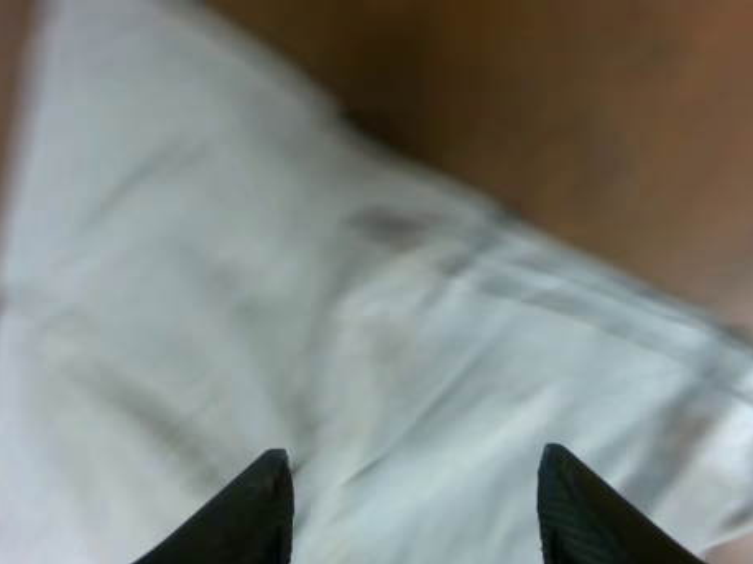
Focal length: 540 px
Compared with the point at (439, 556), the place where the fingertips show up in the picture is higher.
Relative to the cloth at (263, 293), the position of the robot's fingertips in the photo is lower.
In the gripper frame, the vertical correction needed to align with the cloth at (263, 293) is 2.2 cm down.
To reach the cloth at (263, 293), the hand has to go left.
